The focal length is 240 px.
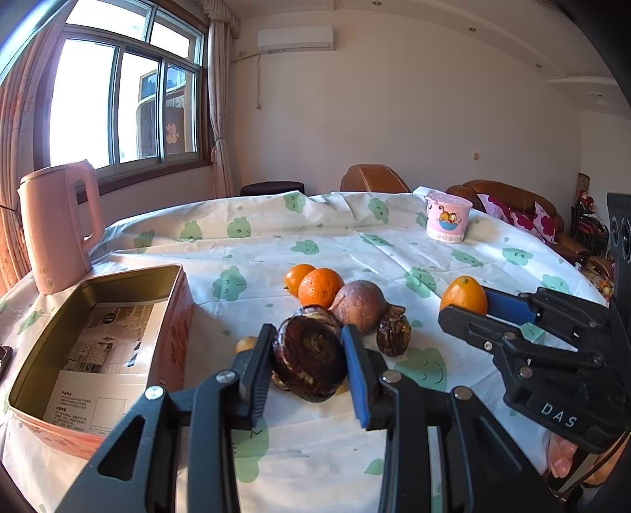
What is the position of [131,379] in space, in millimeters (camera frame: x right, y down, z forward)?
(-147, 90, 144)

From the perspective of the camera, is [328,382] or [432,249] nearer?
[328,382]

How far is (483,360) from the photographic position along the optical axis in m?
0.162

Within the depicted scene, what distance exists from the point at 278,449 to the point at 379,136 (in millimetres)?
2650

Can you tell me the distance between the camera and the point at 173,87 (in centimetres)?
139.4

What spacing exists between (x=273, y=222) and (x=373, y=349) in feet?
1.024

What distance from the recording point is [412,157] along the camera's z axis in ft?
7.304

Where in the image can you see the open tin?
(23, 379)

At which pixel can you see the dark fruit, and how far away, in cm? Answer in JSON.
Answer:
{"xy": [309, 351], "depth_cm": 9.8}

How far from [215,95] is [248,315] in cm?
238.5

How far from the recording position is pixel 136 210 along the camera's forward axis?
120.7cm

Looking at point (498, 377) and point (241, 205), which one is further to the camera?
point (241, 205)

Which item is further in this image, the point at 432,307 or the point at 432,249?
the point at 432,249

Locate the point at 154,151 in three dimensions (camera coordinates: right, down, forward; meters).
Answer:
(-1.180, -0.909, 1.405)

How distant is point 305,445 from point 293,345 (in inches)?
3.05

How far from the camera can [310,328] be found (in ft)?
0.347

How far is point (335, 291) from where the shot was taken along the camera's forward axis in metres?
0.216

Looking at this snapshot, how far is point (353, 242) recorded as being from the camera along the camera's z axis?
40.6cm

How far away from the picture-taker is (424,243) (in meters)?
0.411
